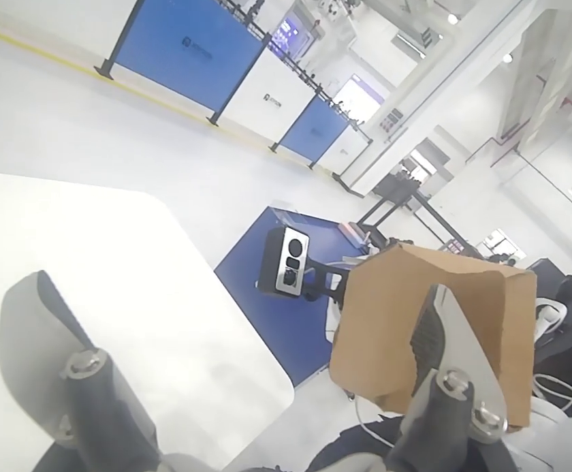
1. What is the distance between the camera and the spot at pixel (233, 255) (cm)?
90.0 cm or so.
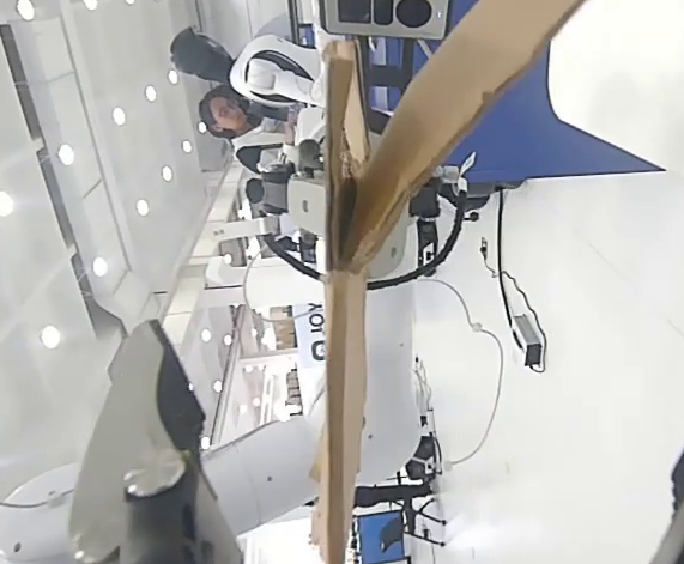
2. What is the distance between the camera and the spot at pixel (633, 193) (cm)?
178.4 cm or so.
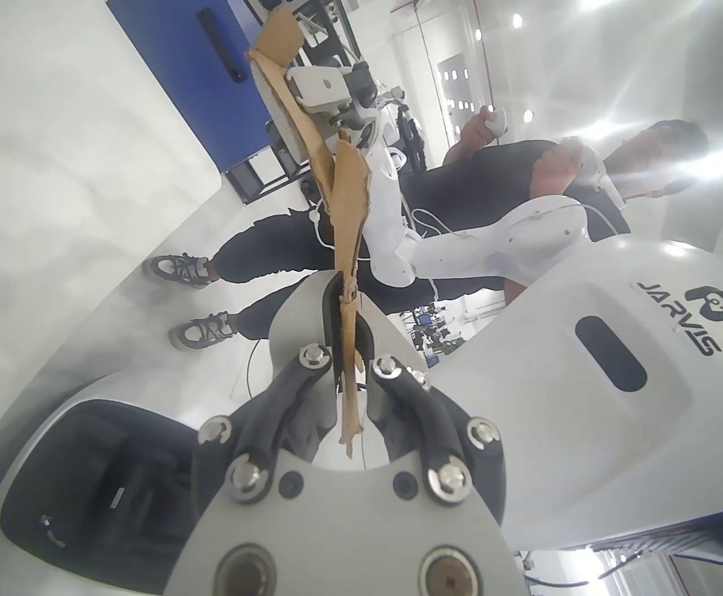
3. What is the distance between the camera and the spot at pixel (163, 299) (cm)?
107.7 cm or so.
